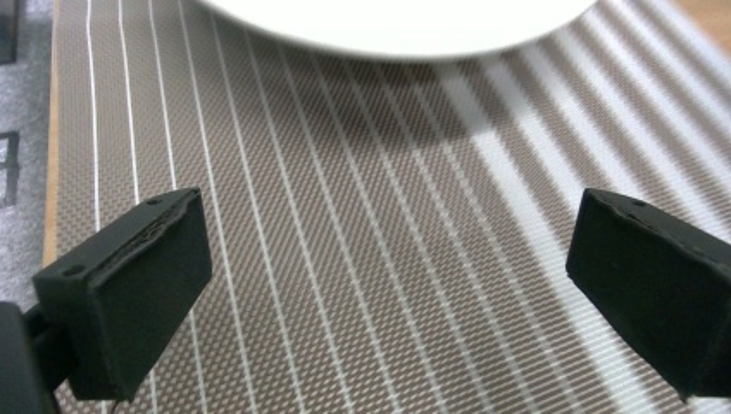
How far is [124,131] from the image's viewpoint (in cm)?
14.0

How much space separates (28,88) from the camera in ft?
2.87

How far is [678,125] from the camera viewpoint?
0.16m

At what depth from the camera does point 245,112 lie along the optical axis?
5.85 inches

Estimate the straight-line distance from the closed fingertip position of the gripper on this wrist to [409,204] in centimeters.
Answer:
2.5

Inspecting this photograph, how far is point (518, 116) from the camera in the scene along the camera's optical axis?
15.8 cm

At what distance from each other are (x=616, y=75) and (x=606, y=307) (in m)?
0.14

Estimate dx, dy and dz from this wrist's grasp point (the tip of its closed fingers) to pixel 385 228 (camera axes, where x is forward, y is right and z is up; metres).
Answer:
(0.019, -0.003, -0.005)

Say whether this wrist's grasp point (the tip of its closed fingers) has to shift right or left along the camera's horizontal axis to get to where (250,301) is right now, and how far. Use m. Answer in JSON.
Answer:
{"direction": "left", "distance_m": 0.046}

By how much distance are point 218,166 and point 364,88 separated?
68mm

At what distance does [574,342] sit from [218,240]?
121 millimetres

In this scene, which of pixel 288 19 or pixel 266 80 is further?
pixel 266 80

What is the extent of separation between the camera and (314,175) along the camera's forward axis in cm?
13.8

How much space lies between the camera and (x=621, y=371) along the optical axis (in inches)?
4.55

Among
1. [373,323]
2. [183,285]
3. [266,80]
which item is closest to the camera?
[183,285]

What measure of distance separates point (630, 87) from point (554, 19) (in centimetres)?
6.7

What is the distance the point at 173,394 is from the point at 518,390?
10.0 centimetres

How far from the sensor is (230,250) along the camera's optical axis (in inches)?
4.86

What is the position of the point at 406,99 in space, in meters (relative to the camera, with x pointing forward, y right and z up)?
(0.158, 0.017, 0.046)

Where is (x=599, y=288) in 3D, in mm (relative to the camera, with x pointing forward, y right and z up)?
(80, 50, -17)

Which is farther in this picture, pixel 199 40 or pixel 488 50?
pixel 199 40

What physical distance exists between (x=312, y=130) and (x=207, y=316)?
0.252 ft

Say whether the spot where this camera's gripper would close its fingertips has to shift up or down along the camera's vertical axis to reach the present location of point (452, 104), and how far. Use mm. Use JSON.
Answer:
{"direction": "up", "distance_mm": 46}

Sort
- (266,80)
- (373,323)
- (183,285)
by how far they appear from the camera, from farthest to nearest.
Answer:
(266,80), (373,323), (183,285)

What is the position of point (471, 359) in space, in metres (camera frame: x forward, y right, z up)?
(0.114, 0.032, -0.047)

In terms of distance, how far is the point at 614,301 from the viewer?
76 millimetres

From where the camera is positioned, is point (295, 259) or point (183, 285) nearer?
point (183, 285)
